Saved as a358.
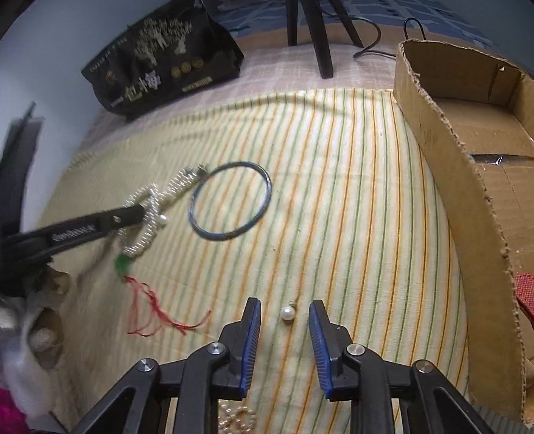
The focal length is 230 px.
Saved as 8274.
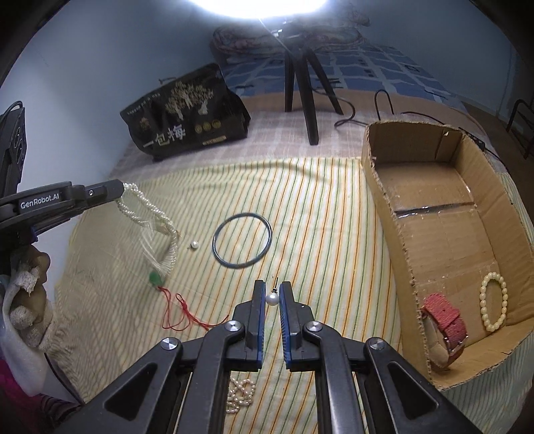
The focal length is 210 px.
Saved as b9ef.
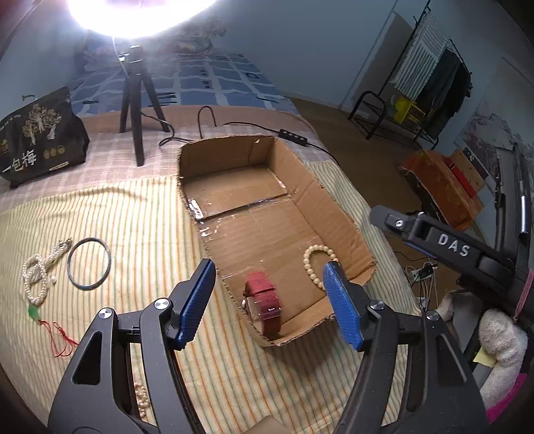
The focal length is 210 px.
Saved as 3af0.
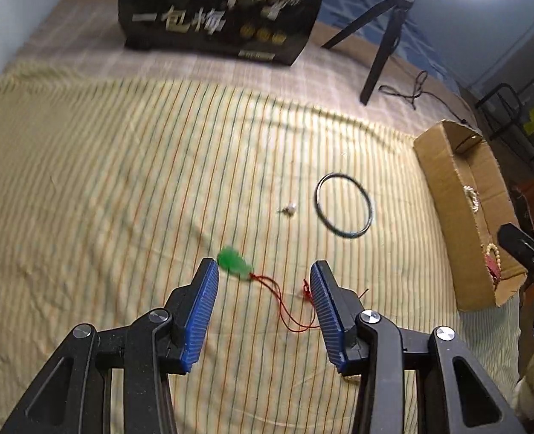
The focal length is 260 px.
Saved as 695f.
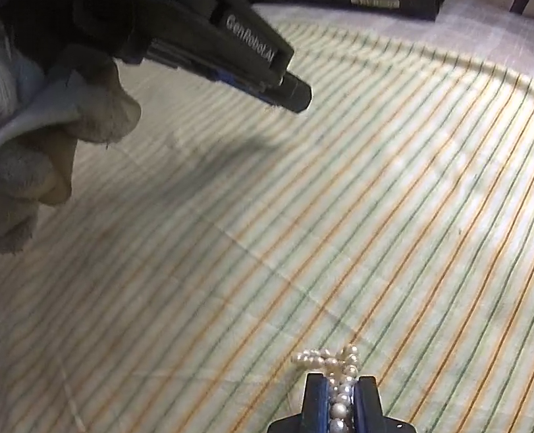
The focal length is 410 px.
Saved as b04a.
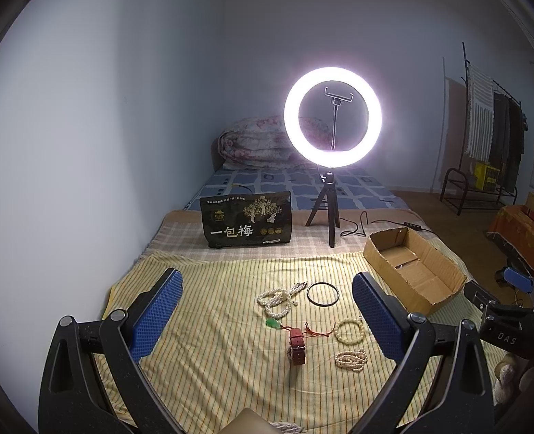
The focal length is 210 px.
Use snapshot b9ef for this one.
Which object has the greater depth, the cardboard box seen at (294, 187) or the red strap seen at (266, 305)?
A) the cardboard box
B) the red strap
A)
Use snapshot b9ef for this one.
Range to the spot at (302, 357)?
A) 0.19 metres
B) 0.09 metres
A)
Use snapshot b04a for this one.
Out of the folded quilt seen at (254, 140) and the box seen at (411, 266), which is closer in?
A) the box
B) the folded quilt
A)
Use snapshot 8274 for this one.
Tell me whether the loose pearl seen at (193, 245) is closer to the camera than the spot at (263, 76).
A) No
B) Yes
B)
